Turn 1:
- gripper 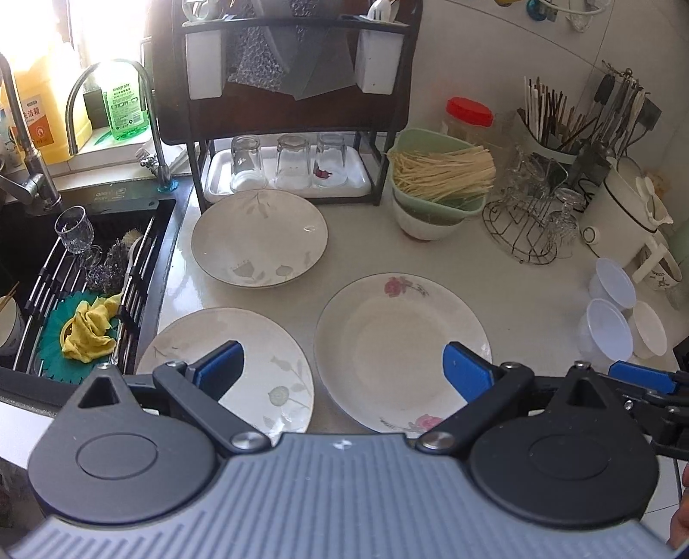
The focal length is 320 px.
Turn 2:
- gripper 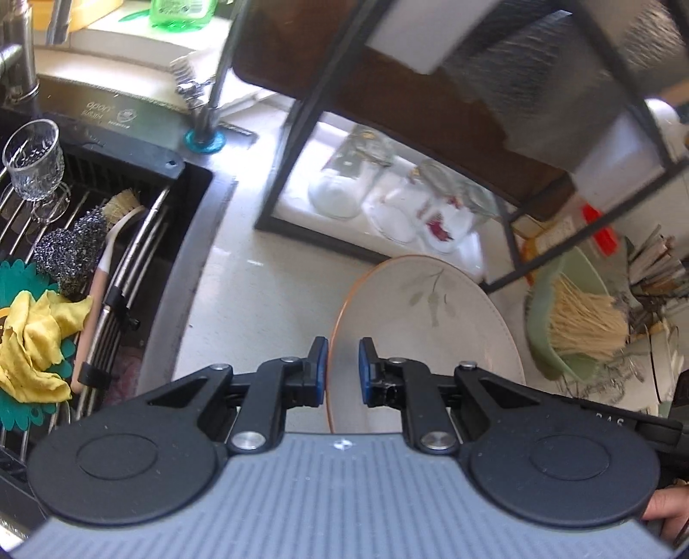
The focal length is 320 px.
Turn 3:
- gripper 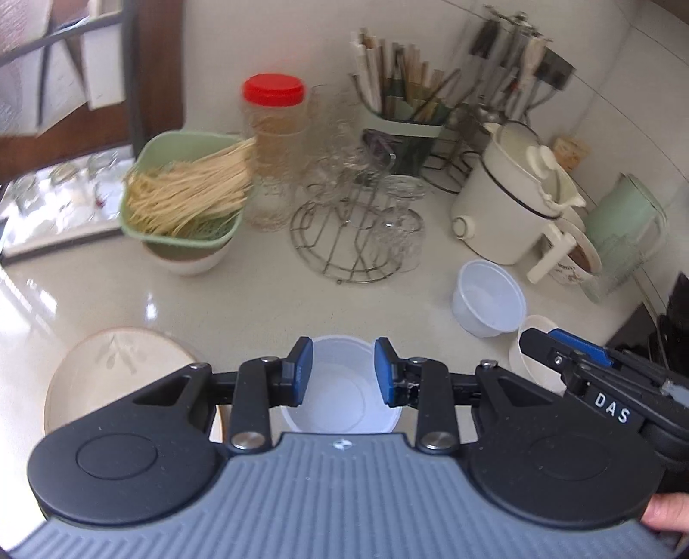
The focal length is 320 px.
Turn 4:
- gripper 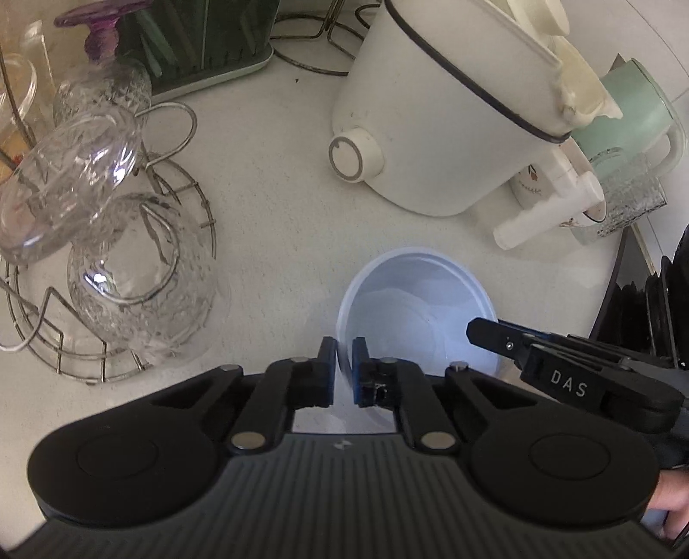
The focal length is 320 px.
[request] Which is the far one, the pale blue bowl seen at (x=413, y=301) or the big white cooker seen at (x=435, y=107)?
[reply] The pale blue bowl
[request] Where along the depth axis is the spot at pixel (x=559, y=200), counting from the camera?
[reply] About 8.0 in
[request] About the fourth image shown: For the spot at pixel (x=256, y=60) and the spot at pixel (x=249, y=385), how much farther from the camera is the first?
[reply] About 6.3 in
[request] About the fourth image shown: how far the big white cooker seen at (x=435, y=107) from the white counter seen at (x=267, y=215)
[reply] About 5.3 in
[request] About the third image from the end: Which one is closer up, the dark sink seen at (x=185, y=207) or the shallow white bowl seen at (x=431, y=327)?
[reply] The shallow white bowl
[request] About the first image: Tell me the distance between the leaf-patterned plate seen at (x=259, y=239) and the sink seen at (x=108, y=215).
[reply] About 12.0 in
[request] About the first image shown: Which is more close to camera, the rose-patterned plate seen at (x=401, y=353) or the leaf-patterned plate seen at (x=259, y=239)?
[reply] The rose-patterned plate
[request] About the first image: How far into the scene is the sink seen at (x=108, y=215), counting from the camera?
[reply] About 18.0 in
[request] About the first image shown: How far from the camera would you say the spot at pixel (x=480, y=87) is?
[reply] About 20.9 in
